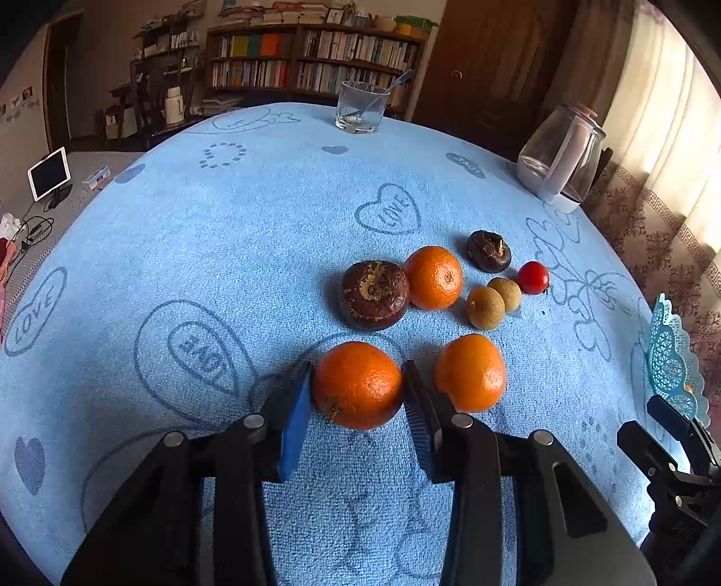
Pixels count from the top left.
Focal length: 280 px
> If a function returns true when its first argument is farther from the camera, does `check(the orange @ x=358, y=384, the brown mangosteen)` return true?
no
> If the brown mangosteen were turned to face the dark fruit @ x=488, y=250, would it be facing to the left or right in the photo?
right
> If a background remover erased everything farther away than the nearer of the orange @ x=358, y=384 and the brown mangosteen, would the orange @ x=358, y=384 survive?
yes
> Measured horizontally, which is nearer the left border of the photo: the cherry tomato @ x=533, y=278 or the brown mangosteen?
the brown mangosteen
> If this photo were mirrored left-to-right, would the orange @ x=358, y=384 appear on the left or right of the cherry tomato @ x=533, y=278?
right
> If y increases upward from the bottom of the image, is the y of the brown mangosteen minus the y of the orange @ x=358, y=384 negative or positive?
positive
